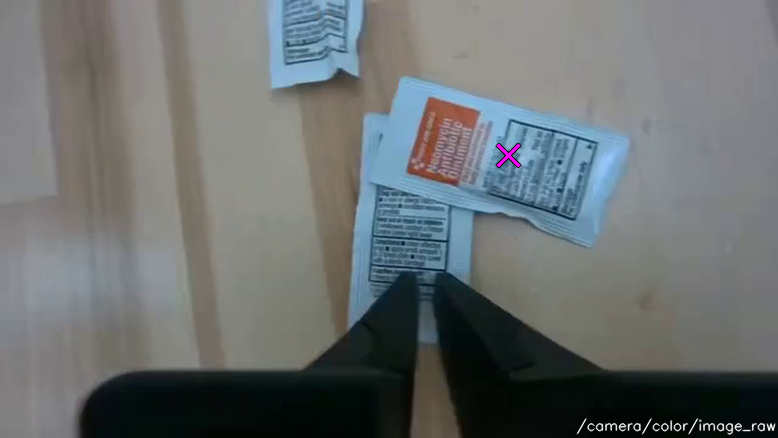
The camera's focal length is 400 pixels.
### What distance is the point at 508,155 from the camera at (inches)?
3.4

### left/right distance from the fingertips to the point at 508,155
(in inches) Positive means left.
-0.6

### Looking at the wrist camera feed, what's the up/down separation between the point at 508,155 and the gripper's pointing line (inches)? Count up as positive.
1.5

